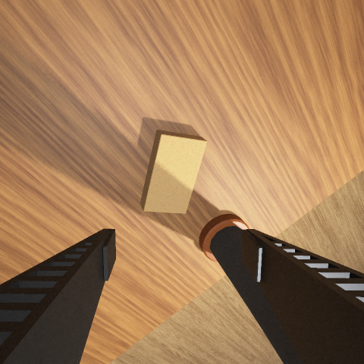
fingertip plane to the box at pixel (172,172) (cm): 24.5
